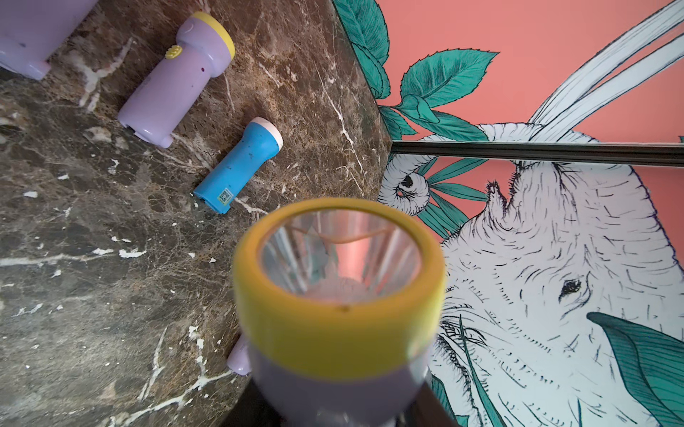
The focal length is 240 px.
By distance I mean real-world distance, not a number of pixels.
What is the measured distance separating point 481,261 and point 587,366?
26.1 cm

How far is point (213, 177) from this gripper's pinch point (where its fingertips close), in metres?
0.232

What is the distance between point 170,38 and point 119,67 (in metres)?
0.055

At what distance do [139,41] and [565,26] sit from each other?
60.7 centimetres

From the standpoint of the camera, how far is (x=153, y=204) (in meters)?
0.238

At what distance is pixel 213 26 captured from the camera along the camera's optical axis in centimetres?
22.3

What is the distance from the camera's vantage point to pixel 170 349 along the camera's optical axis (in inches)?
10.71

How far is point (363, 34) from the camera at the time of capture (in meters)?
0.516

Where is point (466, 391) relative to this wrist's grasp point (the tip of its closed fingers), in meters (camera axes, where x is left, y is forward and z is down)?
(-0.308, 0.470, 0.358)

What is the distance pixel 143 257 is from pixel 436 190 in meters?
0.737

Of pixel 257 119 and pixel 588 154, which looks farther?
pixel 588 154

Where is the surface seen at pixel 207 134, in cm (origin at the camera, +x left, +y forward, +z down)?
(14.7, 27.5, -7.8)

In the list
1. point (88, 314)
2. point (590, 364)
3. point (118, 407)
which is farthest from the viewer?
point (590, 364)

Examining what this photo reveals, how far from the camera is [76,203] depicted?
0.193 meters

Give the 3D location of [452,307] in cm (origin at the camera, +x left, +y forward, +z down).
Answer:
(-31.1, 63.6, 24.9)

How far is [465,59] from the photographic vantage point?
0.504m

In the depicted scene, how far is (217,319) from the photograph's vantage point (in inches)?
12.53

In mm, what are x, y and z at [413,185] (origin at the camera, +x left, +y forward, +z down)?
(-257, 800, -67)

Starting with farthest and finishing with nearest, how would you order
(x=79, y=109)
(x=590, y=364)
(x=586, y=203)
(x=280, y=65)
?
1. (x=586, y=203)
2. (x=590, y=364)
3. (x=280, y=65)
4. (x=79, y=109)

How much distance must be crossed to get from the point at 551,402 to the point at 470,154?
1.926 ft

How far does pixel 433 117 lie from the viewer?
2.255ft

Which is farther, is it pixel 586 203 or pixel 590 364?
pixel 586 203

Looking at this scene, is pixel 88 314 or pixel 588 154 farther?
pixel 588 154

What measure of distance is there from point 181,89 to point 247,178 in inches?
4.17

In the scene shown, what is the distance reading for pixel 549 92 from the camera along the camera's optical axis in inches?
20.25

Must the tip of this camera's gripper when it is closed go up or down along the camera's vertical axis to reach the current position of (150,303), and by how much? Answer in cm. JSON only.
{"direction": "down", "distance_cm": 4.3}

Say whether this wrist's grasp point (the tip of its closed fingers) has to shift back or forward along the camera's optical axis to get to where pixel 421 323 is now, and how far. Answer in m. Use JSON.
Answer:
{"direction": "back", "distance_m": 0.040}
